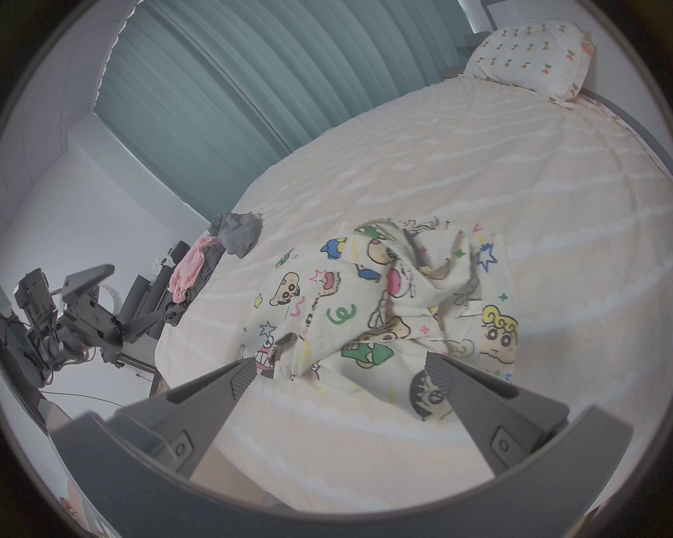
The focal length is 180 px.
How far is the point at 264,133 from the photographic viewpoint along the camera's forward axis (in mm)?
1243

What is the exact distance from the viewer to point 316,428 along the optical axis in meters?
0.14

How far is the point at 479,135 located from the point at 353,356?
0.44 metres

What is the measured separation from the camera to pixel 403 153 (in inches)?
13.04

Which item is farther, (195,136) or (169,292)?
(195,136)

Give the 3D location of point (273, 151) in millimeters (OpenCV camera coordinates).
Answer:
(-549, -1034, 1380)

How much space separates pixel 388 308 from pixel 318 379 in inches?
3.76

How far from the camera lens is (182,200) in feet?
6.04

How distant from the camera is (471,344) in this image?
11.4 centimetres

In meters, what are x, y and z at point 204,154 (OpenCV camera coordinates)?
(-1.316, -1.149, 1.379)

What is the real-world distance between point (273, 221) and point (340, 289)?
437mm

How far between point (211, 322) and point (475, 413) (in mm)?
511

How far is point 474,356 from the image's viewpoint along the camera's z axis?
10.8 cm

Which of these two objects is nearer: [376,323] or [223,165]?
[376,323]

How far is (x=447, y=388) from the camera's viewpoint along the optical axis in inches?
2.66

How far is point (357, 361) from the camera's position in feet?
0.43

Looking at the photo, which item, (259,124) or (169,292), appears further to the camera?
(259,124)

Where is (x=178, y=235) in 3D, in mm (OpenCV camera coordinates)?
(-1981, -422, 1822)

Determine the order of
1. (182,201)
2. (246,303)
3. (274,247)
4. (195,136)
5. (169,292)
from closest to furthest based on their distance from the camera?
(246,303), (274,247), (169,292), (195,136), (182,201)

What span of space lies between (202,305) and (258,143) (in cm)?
148.0

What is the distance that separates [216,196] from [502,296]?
2.46 metres

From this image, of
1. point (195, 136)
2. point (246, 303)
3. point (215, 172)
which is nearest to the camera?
point (246, 303)

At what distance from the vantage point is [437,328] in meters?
0.13
